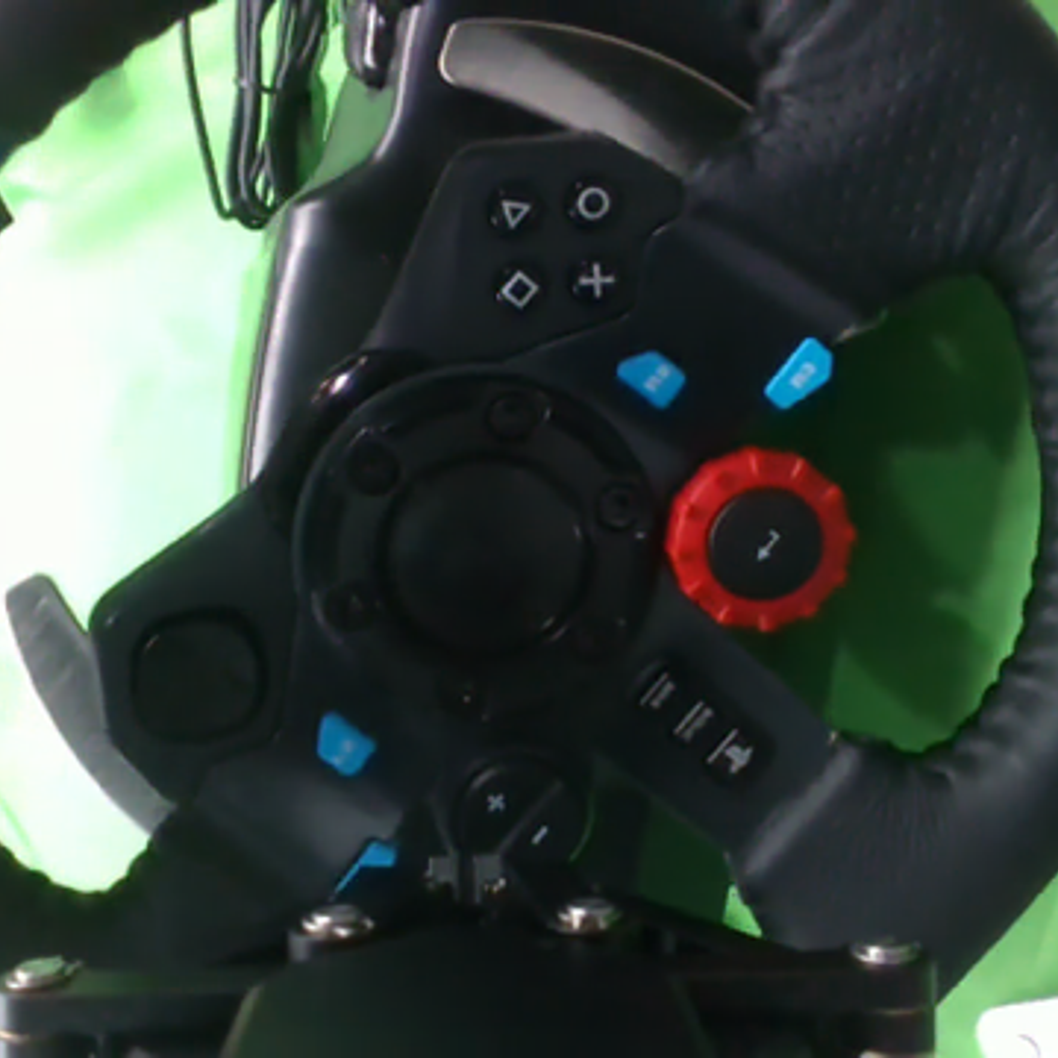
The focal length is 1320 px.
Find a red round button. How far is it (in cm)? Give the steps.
Location: (780, 556)
Edges: (694, 480), (825, 598)
Span in pixels = √((825 − 694)² + (598 − 480)²) = 176 px
Actual span ≈ 3.6 cm
Distance from the camera = focal length × actual span ÷ span in pixels = 1320 × 3.6 ÷ 176 = 27.0 cm
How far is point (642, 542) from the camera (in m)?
0.262
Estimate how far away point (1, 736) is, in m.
0.702
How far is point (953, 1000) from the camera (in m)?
0.370
